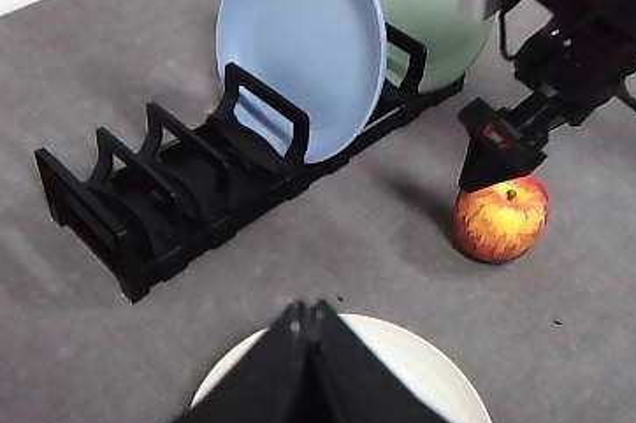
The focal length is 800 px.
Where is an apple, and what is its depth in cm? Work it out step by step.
Position in the image: (499, 218)
Endpoints: (453, 234), (547, 210)
Span in pixels = sqrt((547 - 453)^2 + (234 - 210)^2) = 97 px
Real span: about 7.4 cm
Distance from the camera = focal length * real span / span in pixels = 800 * 7.4 / 97 = 61.0 cm
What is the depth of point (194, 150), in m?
0.709
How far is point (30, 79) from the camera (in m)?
0.802
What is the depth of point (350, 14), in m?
0.658
